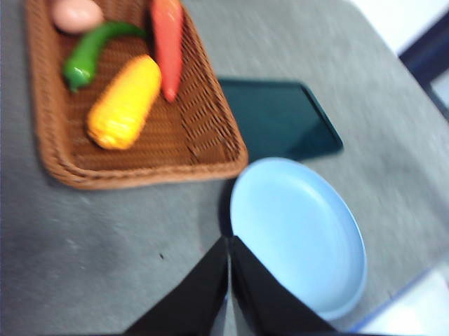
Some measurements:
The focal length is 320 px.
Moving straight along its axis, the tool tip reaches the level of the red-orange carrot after 0.33 m.
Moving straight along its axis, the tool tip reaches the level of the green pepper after 0.27 m.
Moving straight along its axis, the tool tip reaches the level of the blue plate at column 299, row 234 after 0.25 m.
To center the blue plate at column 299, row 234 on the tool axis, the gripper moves 0.09 m to the right and 0.15 m down.
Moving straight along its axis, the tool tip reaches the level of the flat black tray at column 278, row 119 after 0.41 m.
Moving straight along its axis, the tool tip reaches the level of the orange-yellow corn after 0.21 m.
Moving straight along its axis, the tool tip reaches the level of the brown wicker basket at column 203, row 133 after 0.27 m.
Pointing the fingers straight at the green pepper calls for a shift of 0.15 m to the left and 0.07 m up.
